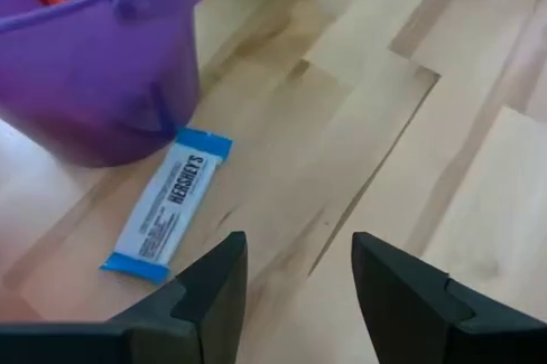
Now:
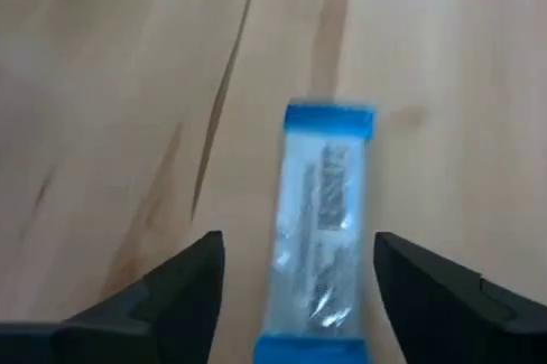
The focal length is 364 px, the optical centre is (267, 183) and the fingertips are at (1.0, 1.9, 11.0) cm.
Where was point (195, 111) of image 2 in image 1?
[335, 204]
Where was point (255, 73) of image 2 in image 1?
[382, 196]
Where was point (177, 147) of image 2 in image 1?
[315, 224]
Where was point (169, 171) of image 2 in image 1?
[306, 238]
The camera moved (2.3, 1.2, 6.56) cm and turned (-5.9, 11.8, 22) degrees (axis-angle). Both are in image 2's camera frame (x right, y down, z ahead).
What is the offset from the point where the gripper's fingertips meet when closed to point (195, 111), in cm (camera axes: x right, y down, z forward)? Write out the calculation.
In image 1: (335, 204)
Lens distortion: small
Corrected for the turn = (335, 204) rotated by (5.9, -11.8, -22) degrees = (257, 155)
Parallax in x = 257 - 195 = 62 px
Pixels from centre = 257 - 267 = -10 px
Depth = (focal length * move right - pixels from centre * move ahead) / parallax = (364 * 2.3 - (-10) * 6.56) / 62 = (837.2 - (-65.6)) / 62 = 902.8 / 62 = 14.6 cm
Right of the camera = (x - centre x) * depth / focal length = (195 - 267) * 14.6 / 364 = -2.9 cm
Down from the camera = (y - centre y) * depth / focal length = (111 - 183) * 14.6 / 364 = -2.9 cm
Offset = (right, down, depth) - fingertips = (-2.9, -2.9, 14.6) - (1.0, 1.9, 11.0) = (-3.9, -4.8, 3.6) cm
If I closed now, would that point be between the fingertips? no
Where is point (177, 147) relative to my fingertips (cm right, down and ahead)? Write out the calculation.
In image 1: (315, 224)
Lens distortion: small
Corrected for the turn = (315, 224) rotated by (5.9, -11.8, -22) degrees = (246, 180)
Parallax in x = 246 - 177 = 69 px
Pixels from centre = 246 - 267 = -21 px
Depth = (focal length * move right - pixels from centre * move ahead) / parallax = (364 * 2.3 - (-21) * 6.56) / 69 = (837.2 - (-137.76)) / 69 = 974.96 / 69 = 14.1 cm
Right of the camera = (x - centre x) * depth / focal length = (177 - 267) * 14.1 / 364 = -3.5 cm
Down from the camera = (y - centre y) * depth / focal length = (147 - 183) * 14.1 / 364 = -1.4 cm
Offset = (right, down, depth) - fingertips = (-3.5, -1.4, 14.1) - (1.0, 1.9, 11.0) = (-4.5, -3.3, 3.1) cm
If I closed now, would that point be between the fingertips? no
